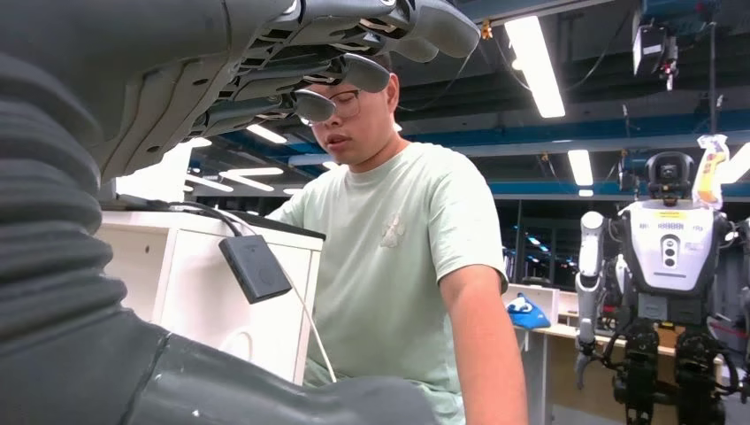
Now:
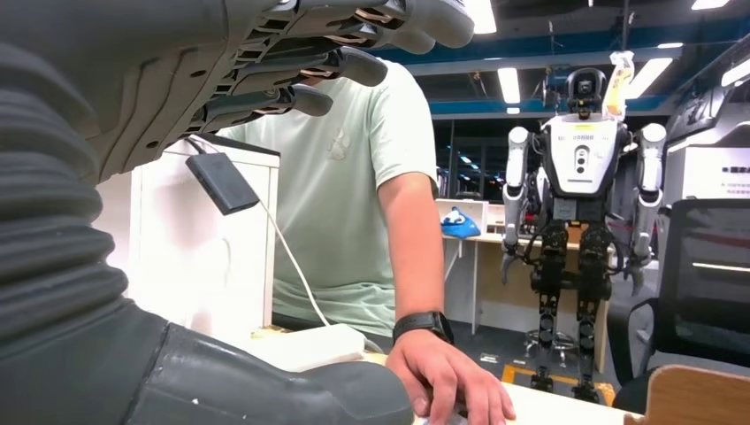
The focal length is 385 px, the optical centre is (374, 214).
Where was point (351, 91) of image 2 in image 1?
[408, 179]
